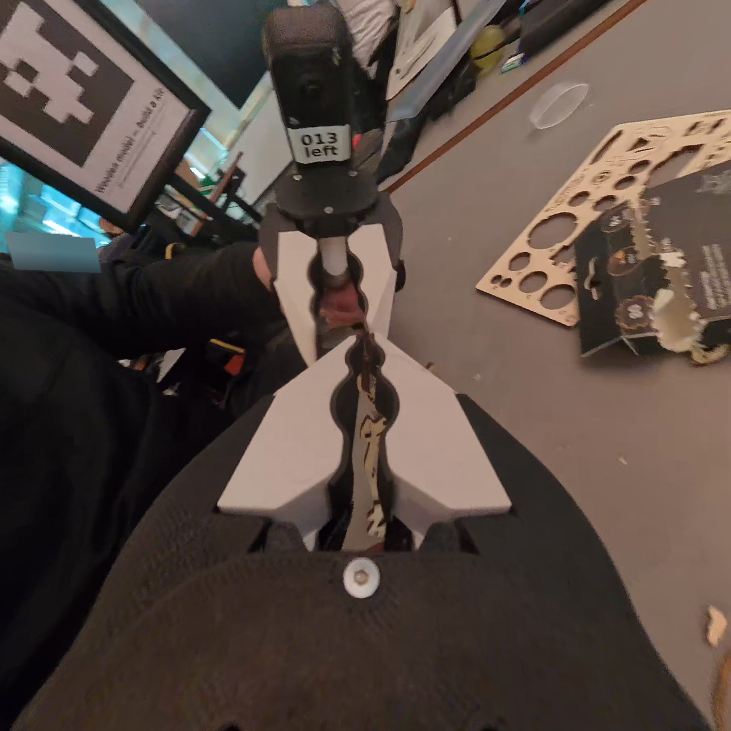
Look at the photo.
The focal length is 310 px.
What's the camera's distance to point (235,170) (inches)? About 104.0 inches.
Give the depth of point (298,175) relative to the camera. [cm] I'd estimate 22.3 centimeters.
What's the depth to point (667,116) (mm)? 222 millimeters.
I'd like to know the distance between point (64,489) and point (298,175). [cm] Around 30.8 centimeters, point to point.
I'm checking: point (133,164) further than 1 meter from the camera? No.
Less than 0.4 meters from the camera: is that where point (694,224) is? Yes.
